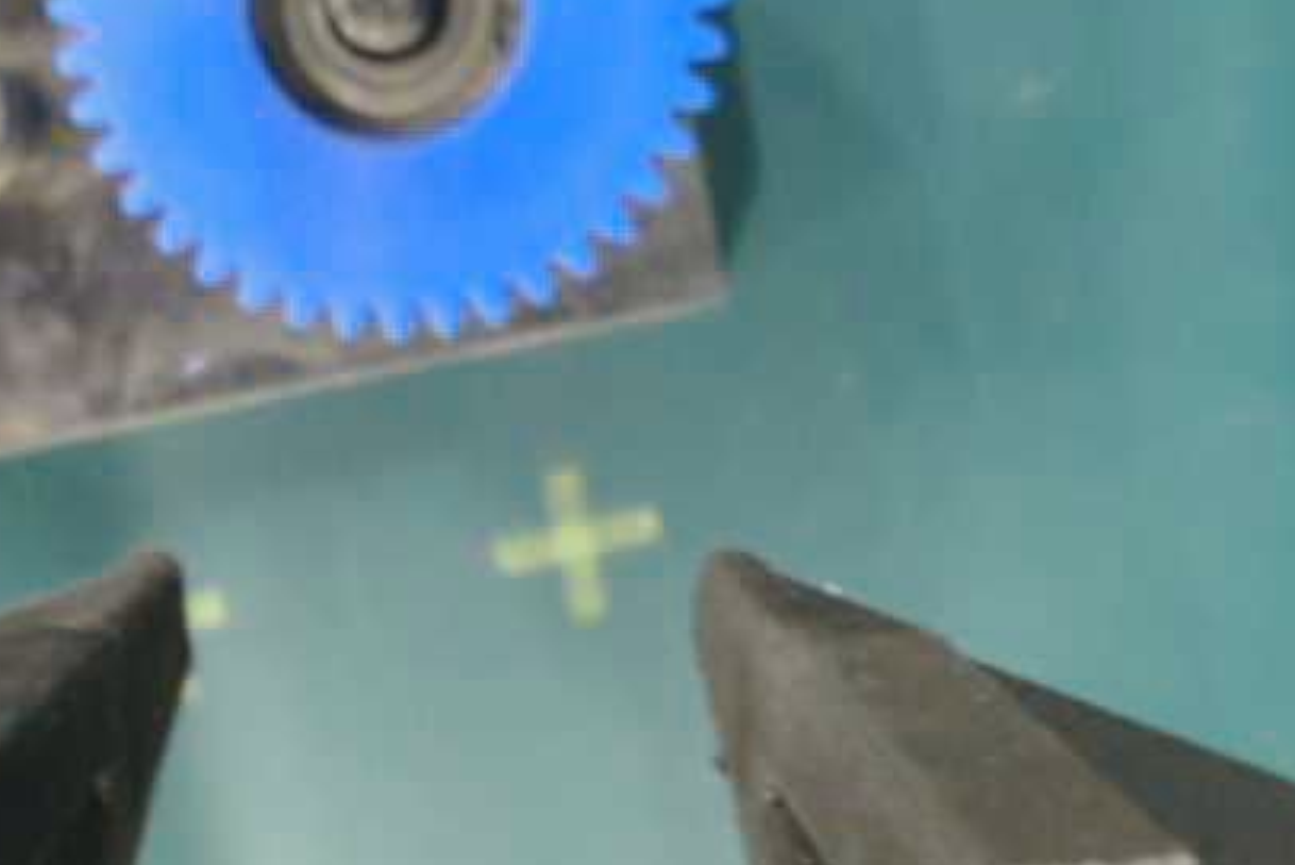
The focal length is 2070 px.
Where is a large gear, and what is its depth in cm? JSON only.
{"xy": [384, 135], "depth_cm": 25.9}
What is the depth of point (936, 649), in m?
0.126
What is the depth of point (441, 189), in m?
0.258
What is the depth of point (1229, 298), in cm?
31.4
